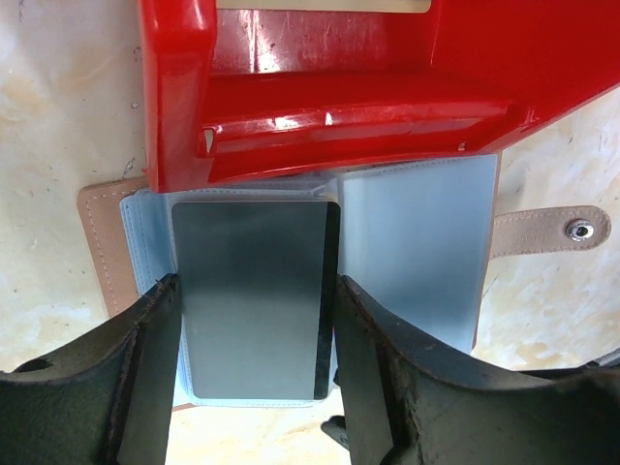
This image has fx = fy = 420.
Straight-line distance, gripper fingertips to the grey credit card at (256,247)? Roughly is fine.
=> 0.02 m
